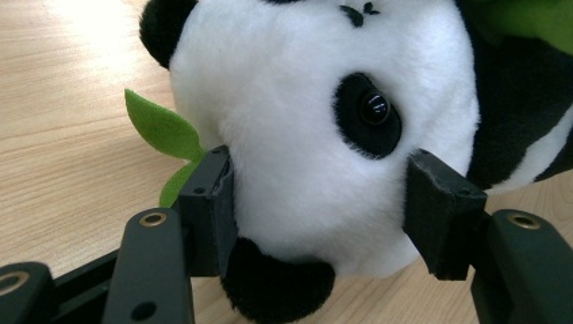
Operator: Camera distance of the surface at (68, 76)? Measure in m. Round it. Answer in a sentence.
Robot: Relative to the camera, the surface at (68, 76) sits at a depth of 0.17 m.
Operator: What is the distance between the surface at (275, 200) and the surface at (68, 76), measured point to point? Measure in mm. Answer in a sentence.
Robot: Measured in 3D, the distance from the surface at (275, 200) to the surface at (68, 76) is 163 mm.
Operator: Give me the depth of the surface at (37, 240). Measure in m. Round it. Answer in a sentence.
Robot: The range from the camera to the surface at (37, 240) is 0.12 m.
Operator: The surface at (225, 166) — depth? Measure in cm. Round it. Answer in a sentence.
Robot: The surface at (225, 166) appears at a camera distance of 8 cm.
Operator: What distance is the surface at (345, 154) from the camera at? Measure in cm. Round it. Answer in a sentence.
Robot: In this image, the depth of the surface at (345, 154) is roughly 7 cm.
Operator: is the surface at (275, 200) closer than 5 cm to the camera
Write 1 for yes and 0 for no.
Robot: 0
